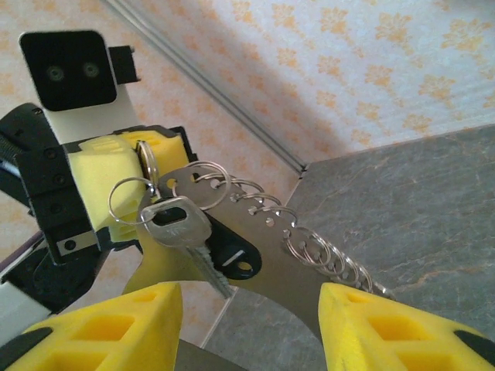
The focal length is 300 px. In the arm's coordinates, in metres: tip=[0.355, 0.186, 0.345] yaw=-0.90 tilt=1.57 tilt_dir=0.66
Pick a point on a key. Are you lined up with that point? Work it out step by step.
Key: at (179, 222)
Going straight down, the gripper lands: below the picture
Error right in the picture ≈ -0.012 m
Error up in the picture ≈ 0.029 m
Picture right, in the arm's axes = (cos(yaw), sin(yaw)) = (cos(-0.90), sin(-0.90)) = (0.622, -0.783)
Picture up, in the arm's axes = (-sin(yaw), cos(yaw)) = (0.783, 0.622)
Move = error right · picture right + error up · picture up = -0.012 · (0.622, -0.783) + 0.029 · (0.783, 0.622) = (0.015, 0.027) m
New position = tip + move = (0.355, 0.186) + (0.015, 0.027) = (0.370, 0.213) m
Length of the move = √(0.015² + 0.027²) = 0.031 m
Lined up (within 0.02 m)? 0.031 ≥ 0.02, so no
